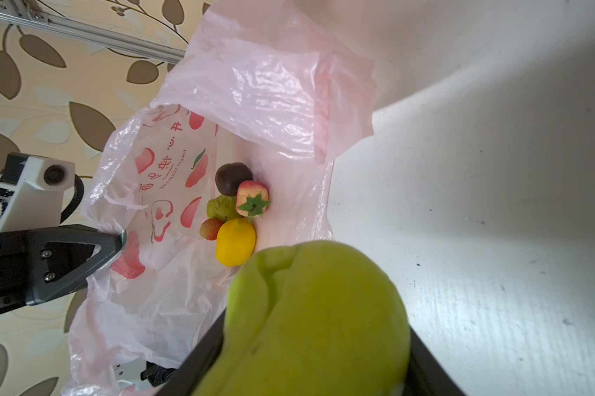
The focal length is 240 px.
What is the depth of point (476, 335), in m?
0.14
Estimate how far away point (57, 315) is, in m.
0.59
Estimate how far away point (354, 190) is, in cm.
21.6
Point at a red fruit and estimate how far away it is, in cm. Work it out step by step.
Pixel: (252, 201)
Edge pixels: (253, 181), (253, 216)
Apparent span = 216 - 181 = 35 px
True span ≈ 4.9 cm
Distance from the camera = focal length · true span / apparent span = 240 · 4.9 / 35 = 33.6 cm
